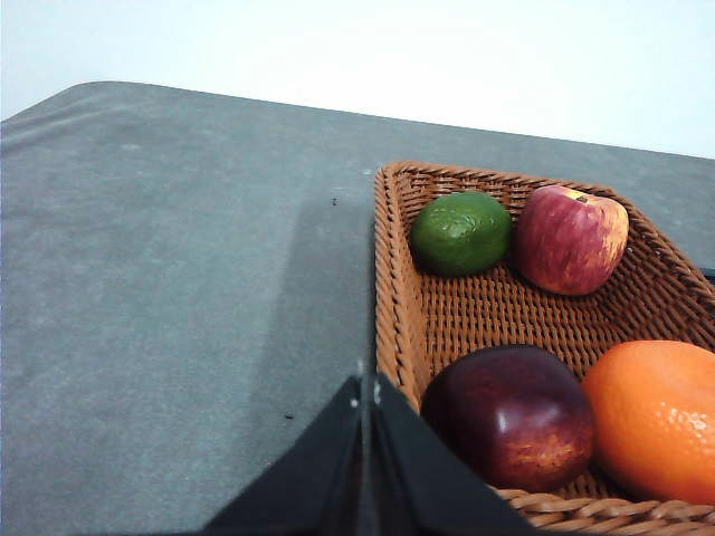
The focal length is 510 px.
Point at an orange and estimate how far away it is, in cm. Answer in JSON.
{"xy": [654, 419], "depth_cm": 20.4}
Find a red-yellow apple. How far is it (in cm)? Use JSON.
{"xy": [570, 237], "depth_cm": 32.5}
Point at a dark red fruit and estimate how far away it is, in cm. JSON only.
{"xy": [511, 417], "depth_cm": 19.0}
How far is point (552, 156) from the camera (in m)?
0.661
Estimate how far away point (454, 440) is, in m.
0.198
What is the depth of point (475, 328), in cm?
32.0
